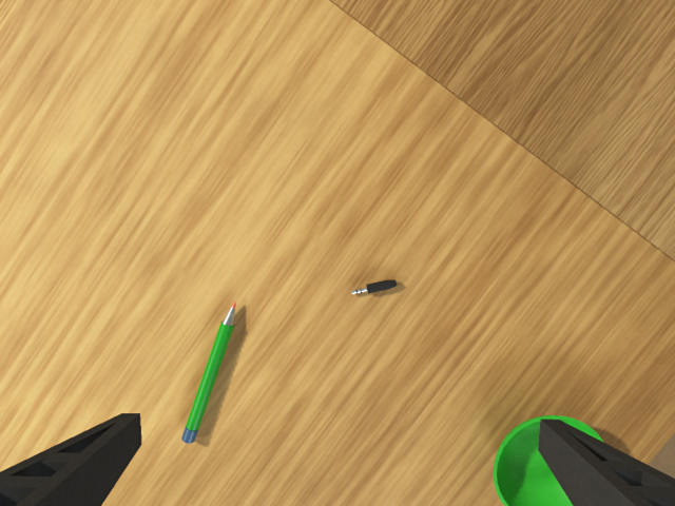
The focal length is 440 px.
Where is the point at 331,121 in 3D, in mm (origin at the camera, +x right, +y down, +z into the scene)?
(-5, -111, 367)

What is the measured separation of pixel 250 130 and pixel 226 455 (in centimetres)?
29.2

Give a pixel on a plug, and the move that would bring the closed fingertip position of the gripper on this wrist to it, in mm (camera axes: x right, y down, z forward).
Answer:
(377, 287), offset (33, -8, 283)

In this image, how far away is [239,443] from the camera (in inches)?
15.60

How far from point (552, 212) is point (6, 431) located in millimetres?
524

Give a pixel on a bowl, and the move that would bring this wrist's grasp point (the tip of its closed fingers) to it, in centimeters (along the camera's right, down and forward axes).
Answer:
(528, 468), offset (17.3, 15.8, 30.4)

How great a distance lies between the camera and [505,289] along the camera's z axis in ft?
1.25

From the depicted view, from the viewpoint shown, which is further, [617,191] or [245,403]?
[617,191]

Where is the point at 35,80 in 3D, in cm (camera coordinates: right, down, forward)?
(-25.2, -14.4, 36.3)

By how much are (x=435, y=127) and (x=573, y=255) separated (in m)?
0.16

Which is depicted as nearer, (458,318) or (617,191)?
(458,318)

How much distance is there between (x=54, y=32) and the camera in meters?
0.36

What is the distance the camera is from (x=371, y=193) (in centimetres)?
37.3

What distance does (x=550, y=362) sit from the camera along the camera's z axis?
1.275 feet

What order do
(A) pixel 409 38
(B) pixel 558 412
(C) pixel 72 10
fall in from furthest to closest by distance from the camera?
(A) pixel 409 38 > (B) pixel 558 412 > (C) pixel 72 10

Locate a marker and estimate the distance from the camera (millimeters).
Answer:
[209, 376], 378 millimeters

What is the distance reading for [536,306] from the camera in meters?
0.38

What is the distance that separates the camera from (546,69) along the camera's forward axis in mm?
1078

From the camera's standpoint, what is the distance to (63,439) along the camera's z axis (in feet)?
1.30

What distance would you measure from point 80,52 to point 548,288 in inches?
17.52
